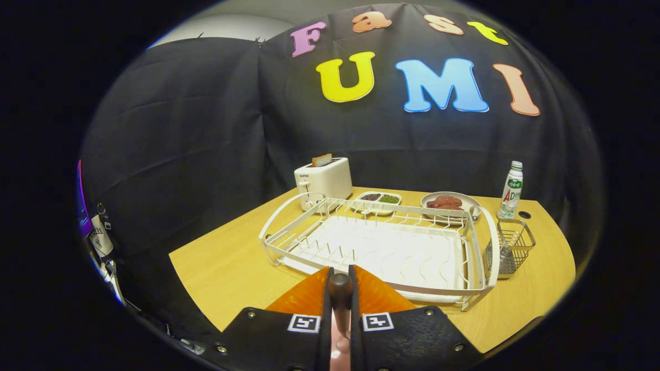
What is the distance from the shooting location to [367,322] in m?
0.058

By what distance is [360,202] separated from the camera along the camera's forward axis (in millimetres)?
465

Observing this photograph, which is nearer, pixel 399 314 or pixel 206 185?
pixel 399 314

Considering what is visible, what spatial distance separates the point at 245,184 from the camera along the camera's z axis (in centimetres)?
96.3

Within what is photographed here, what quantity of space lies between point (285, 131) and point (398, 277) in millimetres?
943

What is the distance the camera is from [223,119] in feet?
2.624

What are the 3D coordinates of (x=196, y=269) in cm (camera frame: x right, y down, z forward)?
(-35.6, 24.2, 32.4)

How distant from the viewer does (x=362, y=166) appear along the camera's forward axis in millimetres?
802

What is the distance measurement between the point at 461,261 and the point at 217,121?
114.7 centimetres

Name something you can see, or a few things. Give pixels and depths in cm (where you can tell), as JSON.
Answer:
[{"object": "white toaster", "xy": [323, 180], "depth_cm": 53.7}, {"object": "small wire basket", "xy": [517, 239]}, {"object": "white bottle", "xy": [511, 190]}, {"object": "orange plate", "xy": [383, 298], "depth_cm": 8.3}, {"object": "spoon", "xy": [340, 291], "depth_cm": 8.7}, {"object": "white wire dish rack", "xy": [319, 214]}]

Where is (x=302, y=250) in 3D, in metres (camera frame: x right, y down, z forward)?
(-0.064, 0.167, 0.383)

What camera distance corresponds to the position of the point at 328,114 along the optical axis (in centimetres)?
80.5

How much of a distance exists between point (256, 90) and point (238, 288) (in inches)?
45.18

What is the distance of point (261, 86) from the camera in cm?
91.4

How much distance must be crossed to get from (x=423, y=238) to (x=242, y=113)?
1084mm

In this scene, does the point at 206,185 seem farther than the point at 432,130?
Yes

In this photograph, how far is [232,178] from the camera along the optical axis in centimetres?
89.7

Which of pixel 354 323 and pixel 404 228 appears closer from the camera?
pixel 354 323
